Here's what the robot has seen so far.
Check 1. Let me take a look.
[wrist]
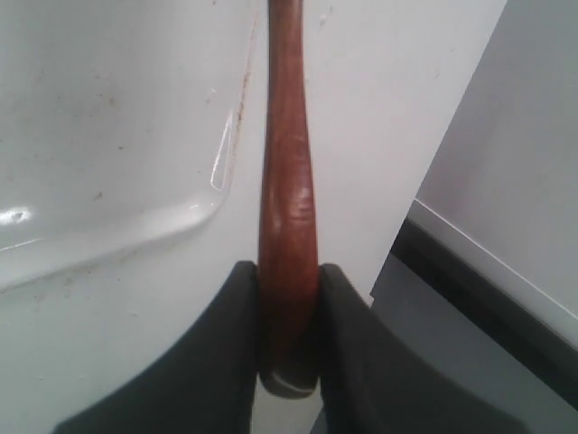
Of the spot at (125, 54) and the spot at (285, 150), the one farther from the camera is the spot at (125, 54).
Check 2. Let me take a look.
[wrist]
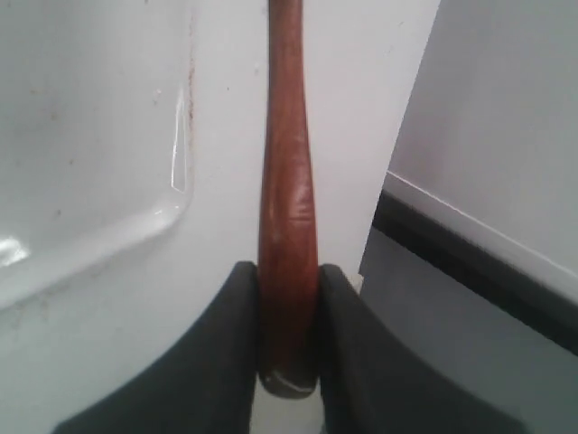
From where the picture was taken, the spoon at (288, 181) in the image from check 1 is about 4 in away.
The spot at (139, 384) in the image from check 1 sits 3 in from the camera.
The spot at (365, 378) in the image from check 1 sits 3 in from the camera.
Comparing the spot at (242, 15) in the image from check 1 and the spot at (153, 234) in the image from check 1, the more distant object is the spot at (153, 234) in the image from check 1.
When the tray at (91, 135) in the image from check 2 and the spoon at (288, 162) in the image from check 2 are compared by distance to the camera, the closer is the spoon.
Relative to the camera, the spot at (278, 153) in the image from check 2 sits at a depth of 4 in.
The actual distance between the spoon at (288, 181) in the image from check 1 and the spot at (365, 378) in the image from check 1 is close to 2 in.
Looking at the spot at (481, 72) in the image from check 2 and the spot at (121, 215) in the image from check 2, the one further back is the spot at (481, 72) in the image from check 2.
